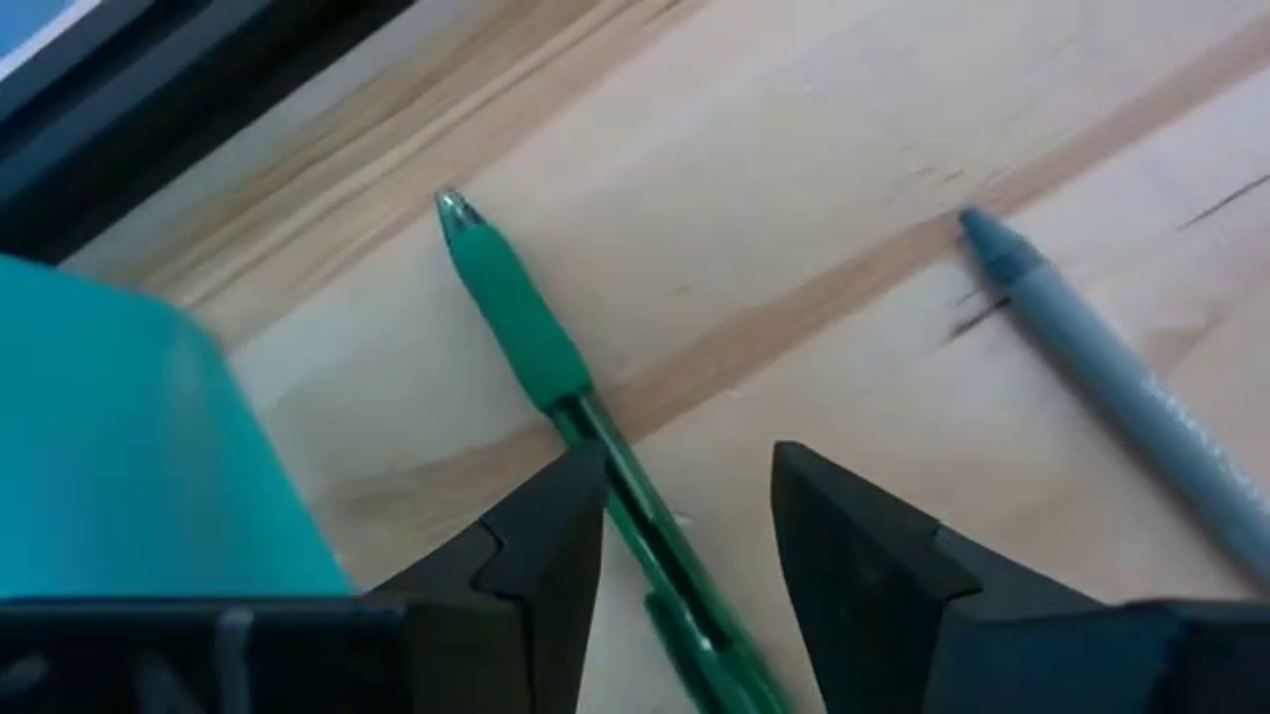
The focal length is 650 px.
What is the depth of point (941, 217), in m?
0.112
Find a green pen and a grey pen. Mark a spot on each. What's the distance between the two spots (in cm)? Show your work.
Green pen: pixel (520, 316), depth ~ 11.6 cm
Grey pen: pixel (1112, 387), depth ~ 10.7 cm
Offset in the image plane ~ 10.1 cm
Depth offset = 11.6 - 10.7 = 0.9 cm
Total distance = sqrt(offset in the image plane**2 + depth offset**2) = sqrt(10.1**2 + 0.9**2) = 10.1 cm
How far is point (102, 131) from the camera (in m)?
0.116
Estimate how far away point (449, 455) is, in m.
0.124
